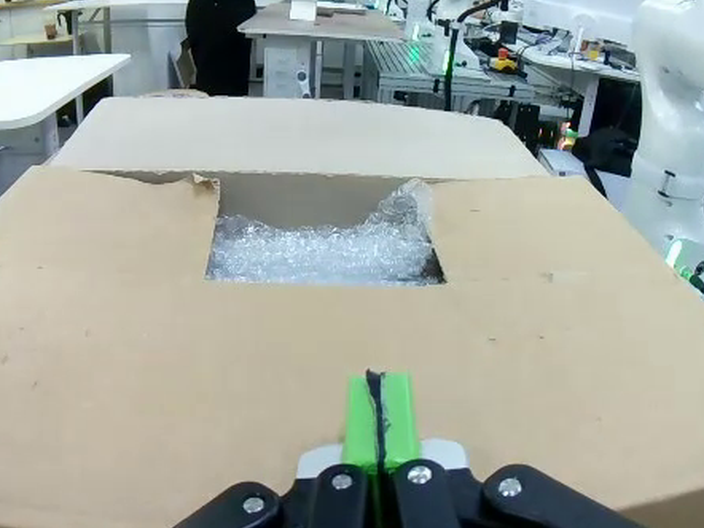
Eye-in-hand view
(1) Find the distance between the point at x=539, y=35 and the camera. (Unit: centimetres)
Solution: about 217.9 cm
(2) Find the distance between the point at x=628, y=369 and the camera. (Unit: centimetres)
Solution: about 18.8 cm
(3) Find the distance between the point at x=612, y=94 and the camera. (Unit: centimetres)
Solution: about 221.2 cm
(4) Find the distance between the point at x=306, y=110 and the camera. (Unit: centimetres)
Solution: about 43.8 cm
(5) Find the distance between the point at x=590, y=306 and the camera. (Unit: centimetres)
Solution: about 22.8 cm
(6) Find the distance between the point at x=524, y=318 and the camera. (Unit: centimetres)
Solution: about 21.3 cm
